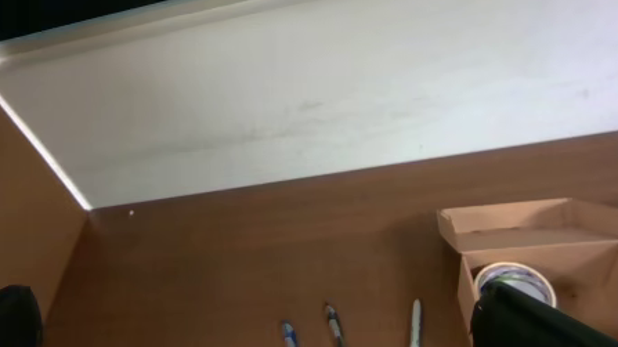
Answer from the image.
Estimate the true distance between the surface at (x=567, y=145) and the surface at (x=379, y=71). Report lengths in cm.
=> Approx. 38.1 cm.
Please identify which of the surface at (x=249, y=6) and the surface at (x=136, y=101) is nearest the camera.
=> The surface at (x=249, y=6).
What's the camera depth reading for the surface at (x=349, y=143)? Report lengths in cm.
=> Approx. 84.1 cm.
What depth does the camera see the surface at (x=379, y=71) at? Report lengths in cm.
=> Approx. 73.5 cm.
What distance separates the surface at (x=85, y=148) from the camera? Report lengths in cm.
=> Approx. 82.0 cm.
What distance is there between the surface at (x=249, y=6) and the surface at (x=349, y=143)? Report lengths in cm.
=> Approx. 31.6 cm.
